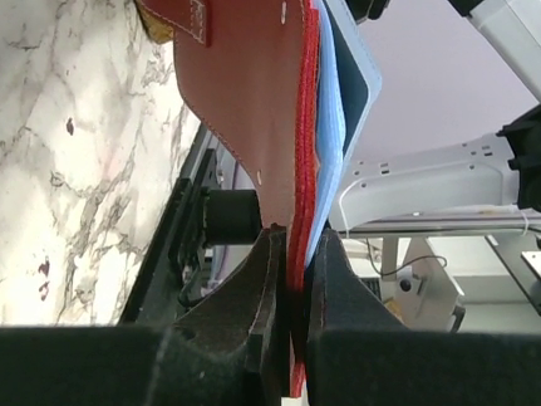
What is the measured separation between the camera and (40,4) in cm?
25.7

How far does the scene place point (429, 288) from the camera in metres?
0.986

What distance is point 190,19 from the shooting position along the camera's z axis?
0.585ft

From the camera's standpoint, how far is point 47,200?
0.267 metres

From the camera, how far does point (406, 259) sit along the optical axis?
105.3cm

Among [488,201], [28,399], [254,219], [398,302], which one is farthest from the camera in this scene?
[398,302]

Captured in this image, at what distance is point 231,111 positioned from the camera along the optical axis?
0.583 ft

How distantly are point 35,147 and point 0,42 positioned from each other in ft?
0.172

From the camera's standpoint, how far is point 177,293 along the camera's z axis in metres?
0.486

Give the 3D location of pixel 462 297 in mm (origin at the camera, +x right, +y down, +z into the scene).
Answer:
(342, 168, 852)

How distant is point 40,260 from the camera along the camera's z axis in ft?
0.857

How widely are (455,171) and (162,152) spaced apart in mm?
276

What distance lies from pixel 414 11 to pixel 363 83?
2.156 ft

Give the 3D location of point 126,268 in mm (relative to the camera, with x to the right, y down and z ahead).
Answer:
(-103, 47, 371)

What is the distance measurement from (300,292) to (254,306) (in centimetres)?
2.2

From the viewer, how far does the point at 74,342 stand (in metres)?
0.036

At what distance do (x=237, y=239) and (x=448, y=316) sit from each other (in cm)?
51.9

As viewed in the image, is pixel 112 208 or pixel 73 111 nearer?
pixel 73 111

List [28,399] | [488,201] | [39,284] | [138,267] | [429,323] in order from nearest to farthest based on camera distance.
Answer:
[28,399]
[39,284]
[138,267]
[488,201]
[429,323]

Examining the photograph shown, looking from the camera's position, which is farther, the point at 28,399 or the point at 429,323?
the point at 429,323

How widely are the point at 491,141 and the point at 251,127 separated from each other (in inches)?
15.04

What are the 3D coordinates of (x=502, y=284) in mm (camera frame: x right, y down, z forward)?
(1591, 562, 3241)

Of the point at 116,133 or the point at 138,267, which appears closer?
the point at 116,133
